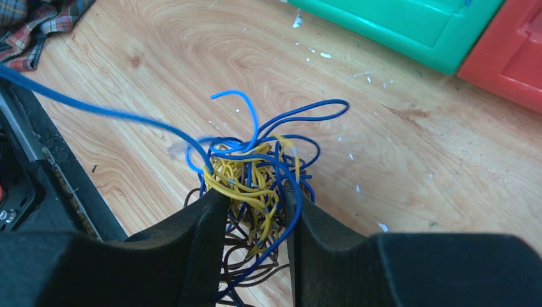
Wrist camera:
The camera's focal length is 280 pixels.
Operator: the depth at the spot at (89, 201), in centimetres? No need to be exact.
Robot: Estimated at 26 cm.
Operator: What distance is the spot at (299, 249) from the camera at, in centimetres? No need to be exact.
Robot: Approximately 8 cm.
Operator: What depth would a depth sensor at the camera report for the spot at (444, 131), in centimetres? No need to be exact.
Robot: Close to 16 cm.
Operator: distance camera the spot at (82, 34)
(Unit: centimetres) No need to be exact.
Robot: 34 cm or so.
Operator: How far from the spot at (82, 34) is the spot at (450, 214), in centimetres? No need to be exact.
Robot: Approximately 42 cm.
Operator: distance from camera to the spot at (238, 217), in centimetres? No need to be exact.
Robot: It's roughly 14 cm from the lens.
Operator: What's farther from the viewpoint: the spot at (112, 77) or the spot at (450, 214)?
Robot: The spot at (112, 77) is further.
